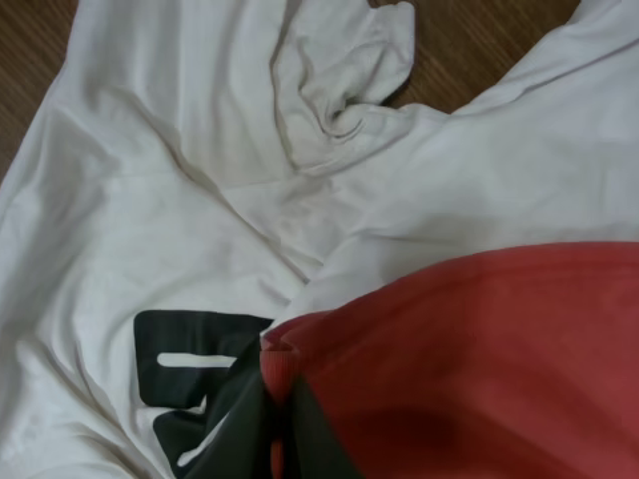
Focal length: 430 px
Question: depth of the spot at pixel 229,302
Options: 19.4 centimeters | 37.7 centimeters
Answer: 19.4 centimeters

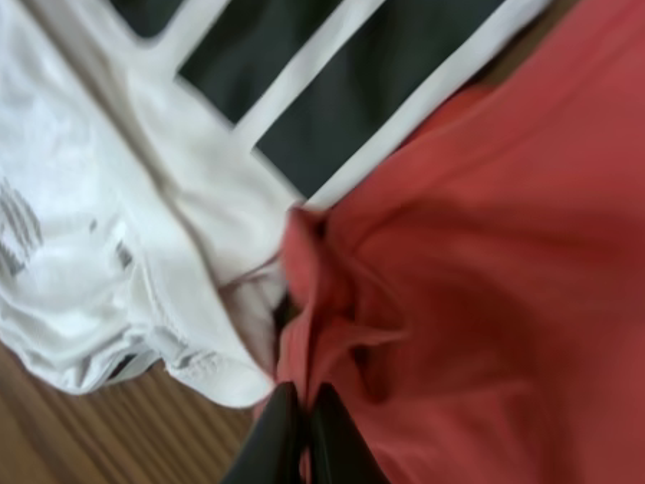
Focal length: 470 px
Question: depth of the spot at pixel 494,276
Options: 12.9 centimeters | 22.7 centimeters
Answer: 12.9 centimeters

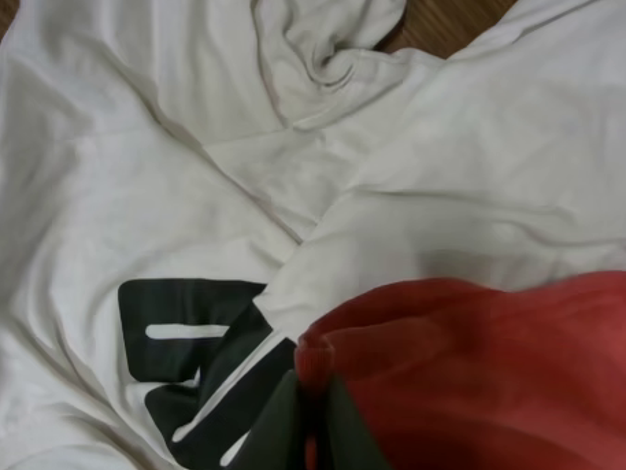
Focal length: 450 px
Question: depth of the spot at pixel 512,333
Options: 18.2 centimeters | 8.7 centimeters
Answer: 18.2 centimeters

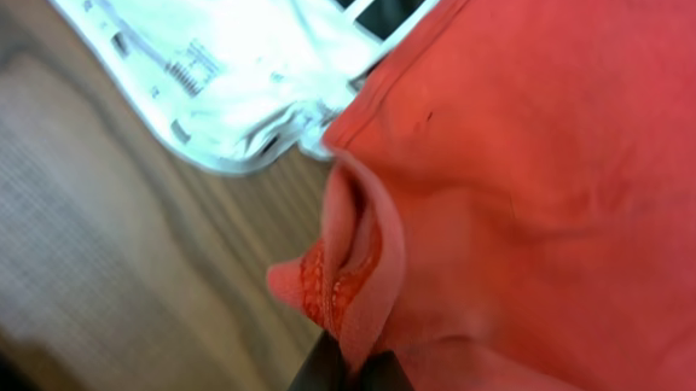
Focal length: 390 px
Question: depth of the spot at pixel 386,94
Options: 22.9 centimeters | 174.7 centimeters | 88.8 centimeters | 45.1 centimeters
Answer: 22.9 centimeters

